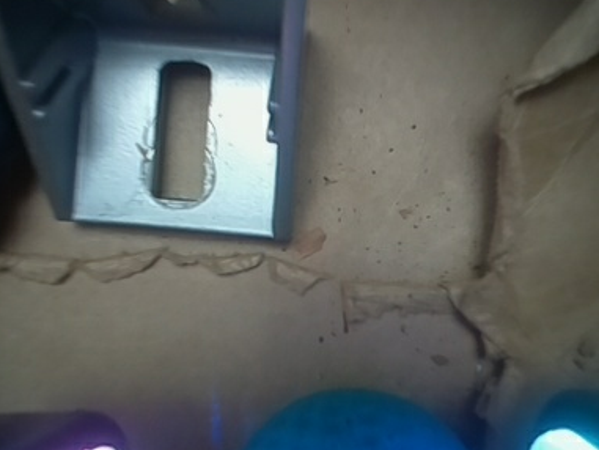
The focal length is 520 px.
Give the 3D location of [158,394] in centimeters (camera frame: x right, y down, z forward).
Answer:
(-2.6, 3.1, 9.5)

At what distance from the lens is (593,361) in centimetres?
9.2

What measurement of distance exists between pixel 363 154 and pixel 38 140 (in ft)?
0.185

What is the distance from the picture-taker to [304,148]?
99 millimetres

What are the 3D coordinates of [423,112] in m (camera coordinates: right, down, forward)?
(0.023, -0.021, 0.099)

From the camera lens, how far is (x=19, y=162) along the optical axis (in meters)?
0.098

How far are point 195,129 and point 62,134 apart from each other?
2.3 cm

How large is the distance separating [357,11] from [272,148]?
0.031 m

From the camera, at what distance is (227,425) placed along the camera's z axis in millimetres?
94

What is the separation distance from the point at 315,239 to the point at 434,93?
1.41 inches

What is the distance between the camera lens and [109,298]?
0.097 meters

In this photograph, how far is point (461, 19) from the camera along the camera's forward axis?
9.9 centimetres

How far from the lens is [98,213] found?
95mm

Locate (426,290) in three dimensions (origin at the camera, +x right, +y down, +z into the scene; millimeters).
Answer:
(24, 12, 97)

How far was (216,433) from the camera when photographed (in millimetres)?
94

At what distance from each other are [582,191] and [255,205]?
6.0 cm

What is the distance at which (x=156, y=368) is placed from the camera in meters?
0.095
